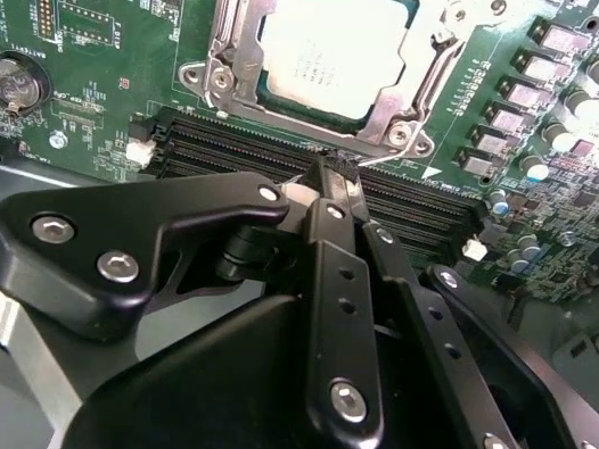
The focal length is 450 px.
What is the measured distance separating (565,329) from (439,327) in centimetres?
17.4

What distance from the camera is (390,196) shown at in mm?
194

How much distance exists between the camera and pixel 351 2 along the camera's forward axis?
139 millimetres

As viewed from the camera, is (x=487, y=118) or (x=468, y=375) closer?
(x=468, y=375)

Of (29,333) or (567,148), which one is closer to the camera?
(29,333)

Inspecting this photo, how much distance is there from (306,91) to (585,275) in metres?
0.16

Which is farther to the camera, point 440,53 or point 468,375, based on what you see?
point 440,53

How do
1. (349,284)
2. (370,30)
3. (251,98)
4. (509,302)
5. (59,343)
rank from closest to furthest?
1. (59,343)
2. (349,284)
3. (370,30)
4. (251,98)
5. (509,302)

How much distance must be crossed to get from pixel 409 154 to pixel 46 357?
14.9cm

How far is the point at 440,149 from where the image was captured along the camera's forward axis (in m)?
0.18

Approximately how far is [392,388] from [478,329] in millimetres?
35

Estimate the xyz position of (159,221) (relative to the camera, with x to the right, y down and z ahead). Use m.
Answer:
(-0.027, -0.001, 0.086)

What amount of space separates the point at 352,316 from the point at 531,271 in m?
0.17

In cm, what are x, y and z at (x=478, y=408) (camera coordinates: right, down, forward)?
(2.9, 2.9, 7.3)

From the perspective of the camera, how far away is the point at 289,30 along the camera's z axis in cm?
14.7

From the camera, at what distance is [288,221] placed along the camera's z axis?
0.11m

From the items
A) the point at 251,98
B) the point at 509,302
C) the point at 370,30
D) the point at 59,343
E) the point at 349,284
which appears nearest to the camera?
the point at 59,343

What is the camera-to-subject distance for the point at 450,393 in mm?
73

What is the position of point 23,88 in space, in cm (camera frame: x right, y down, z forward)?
(-10.7, -5.3, 17.1)

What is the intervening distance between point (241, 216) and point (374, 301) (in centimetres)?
3.6

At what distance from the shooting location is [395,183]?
188 mm

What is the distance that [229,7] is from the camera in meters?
0.14

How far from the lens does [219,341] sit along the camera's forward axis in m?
0.07
